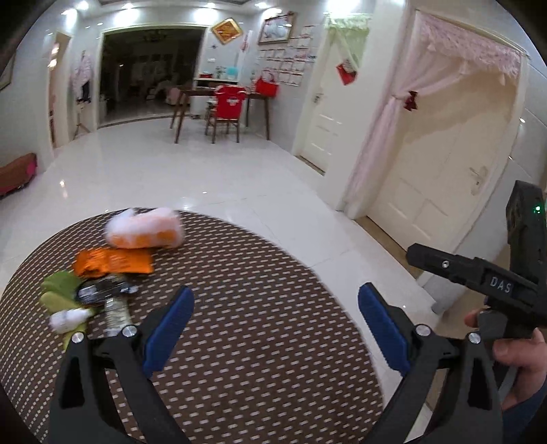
Is the orange-and-white plastic bag at (143,232) nearer to the point the photo was taken from than the patterned tablecloth at (256,341)? Write 1 for yes and 0 for no.
0

From the viewpoint of this shot, is the dark foil wrapper at (102,290) under 300 mm away? Write 1 for yes and 0 for no.
1

Work out how far the silvery packet at (118,312) is from the camera's viewpoint. Use a full sentence.
From where the picture was taken, the silvery packet at (118,312) is about 169 mm away.

what depth is the point at (261,93) at
Use a full sentence.
Looking through the camera, the point at (261,93) is about 2740 mm away.

If I'm looking through this camera, how far away is the flat orange wrapper at (114,261)? Use a full sentence.
From the viewpoint of this photo, the flat orange wrapper at (114,261) is 204 mm away.

